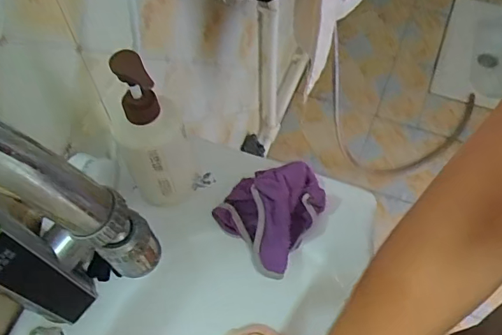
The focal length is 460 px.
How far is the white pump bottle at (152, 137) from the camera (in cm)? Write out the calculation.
Endpoints: (120, 49), (173, 205)
Real size: about 17.5 cm
Size in the image = sqrt((173 - 120)^2 + (205 - 49)^2) = 165 px
Distance from the camera = focal length * real size / size in the image = 460 * 17.5 / 165 = 48.8 cm
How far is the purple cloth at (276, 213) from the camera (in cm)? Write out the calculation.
Endpoints: (233, 235), (305, 163)
Real size: about 12.4 cm
Size in the image = sqrt((305 - 233)^2 + (235 - 163)^2) = 102 px
Distance from the camera = focal length * real size / size in the image = 460 * 12.4 / 102 = 55.9 cm
